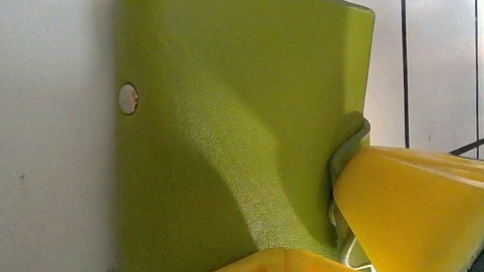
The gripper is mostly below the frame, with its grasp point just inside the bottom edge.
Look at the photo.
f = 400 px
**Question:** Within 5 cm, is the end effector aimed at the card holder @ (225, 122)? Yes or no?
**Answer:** yes

